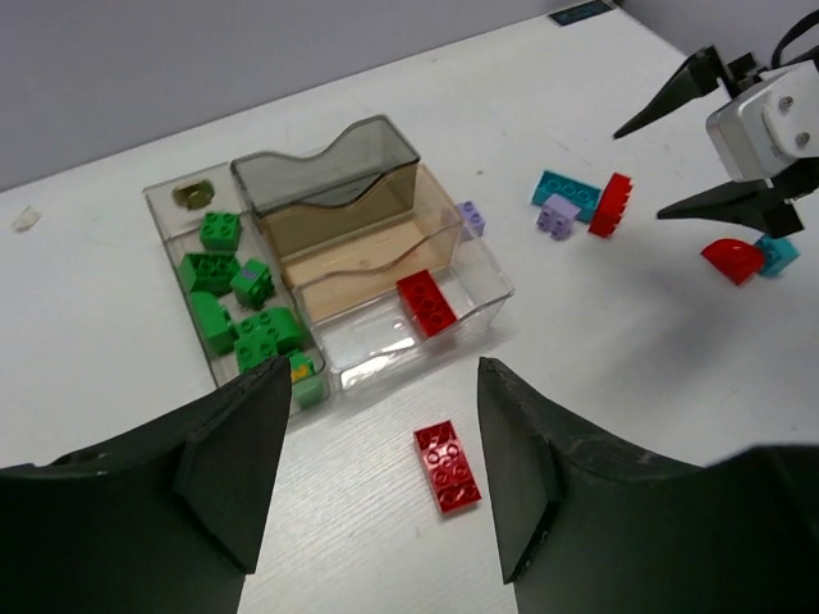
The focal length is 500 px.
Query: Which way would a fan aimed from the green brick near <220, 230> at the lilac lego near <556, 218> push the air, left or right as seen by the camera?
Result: Right.
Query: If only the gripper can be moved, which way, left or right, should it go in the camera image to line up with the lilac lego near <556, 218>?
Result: Right.
